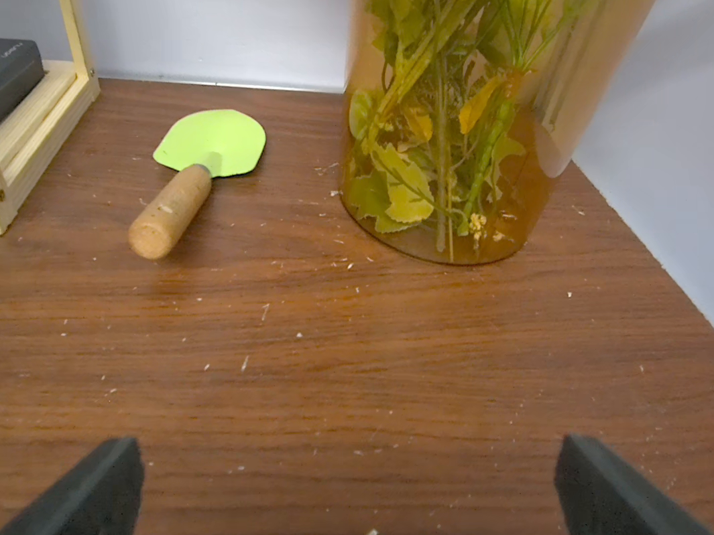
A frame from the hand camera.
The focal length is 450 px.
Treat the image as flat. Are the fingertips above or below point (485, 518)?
above

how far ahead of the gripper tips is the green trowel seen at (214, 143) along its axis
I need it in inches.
11.0

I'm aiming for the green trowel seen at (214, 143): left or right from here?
left

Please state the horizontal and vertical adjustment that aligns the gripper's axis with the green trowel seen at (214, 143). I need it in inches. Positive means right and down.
-3.7, 1.2

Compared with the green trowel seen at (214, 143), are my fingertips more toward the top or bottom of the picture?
bottom

